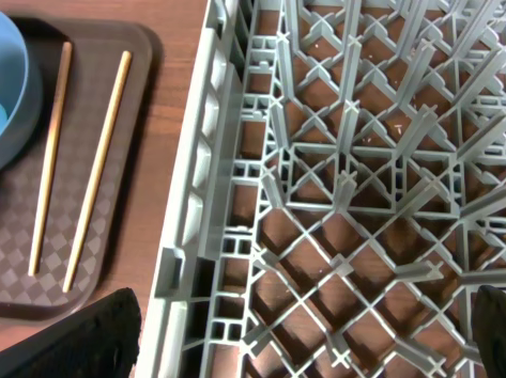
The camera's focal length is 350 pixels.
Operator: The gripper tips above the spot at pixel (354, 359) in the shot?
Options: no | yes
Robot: yes
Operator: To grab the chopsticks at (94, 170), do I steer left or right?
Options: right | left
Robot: left
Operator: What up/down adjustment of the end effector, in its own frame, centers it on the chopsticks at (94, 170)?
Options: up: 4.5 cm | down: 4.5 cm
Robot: down: 4.5 cm
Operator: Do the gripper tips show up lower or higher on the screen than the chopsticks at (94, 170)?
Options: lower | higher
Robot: lower
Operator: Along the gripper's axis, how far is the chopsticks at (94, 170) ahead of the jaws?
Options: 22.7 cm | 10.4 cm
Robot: 22.7 cm
